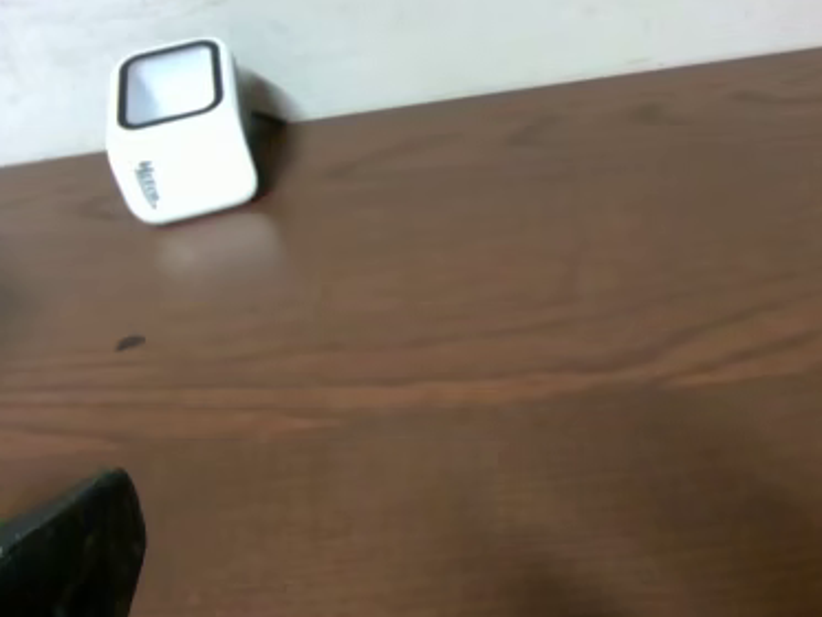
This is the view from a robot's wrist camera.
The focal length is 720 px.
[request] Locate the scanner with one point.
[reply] column 188, row 128
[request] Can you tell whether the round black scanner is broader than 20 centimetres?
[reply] I can't find the round black scanner in this picture.
